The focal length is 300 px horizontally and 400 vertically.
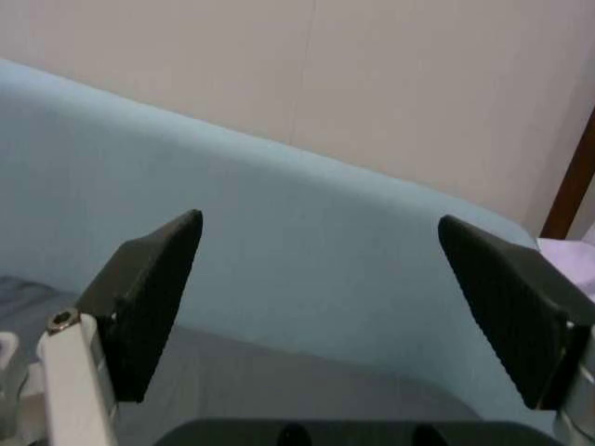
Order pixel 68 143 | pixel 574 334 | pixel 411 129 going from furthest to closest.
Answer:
pixel 411 129 → pixel 68 143 → pixel 574 334

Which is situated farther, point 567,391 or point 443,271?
point 443,271

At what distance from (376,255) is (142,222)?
0.914ft

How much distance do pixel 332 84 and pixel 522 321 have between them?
384mm

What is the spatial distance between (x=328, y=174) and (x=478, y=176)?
0.907 ft

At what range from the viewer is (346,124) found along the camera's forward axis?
440 mm

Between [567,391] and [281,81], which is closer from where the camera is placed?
[567,391]

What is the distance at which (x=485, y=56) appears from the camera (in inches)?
16.74

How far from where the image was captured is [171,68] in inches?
16.31

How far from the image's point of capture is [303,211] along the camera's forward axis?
0.346 m

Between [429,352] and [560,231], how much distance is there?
11.01 inches

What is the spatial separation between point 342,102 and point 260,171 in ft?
0.560

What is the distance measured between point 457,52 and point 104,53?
0.492m

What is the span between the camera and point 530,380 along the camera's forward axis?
0.269 ft

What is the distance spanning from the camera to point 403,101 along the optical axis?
0.435 m

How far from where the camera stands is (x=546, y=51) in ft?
1.399

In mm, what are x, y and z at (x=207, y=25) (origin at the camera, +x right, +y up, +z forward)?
(-118, 204, 405)

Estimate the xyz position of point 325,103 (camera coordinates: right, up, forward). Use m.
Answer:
(0.045, 0.132, 0.432)

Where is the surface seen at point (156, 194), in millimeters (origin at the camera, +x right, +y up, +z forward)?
(-154, 27, 336)

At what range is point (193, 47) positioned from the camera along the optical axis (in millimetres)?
410

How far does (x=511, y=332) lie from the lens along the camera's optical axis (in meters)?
0.087

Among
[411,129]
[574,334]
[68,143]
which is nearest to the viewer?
[574,334]

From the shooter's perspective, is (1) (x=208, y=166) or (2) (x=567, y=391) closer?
(2) (x=567, y=391)
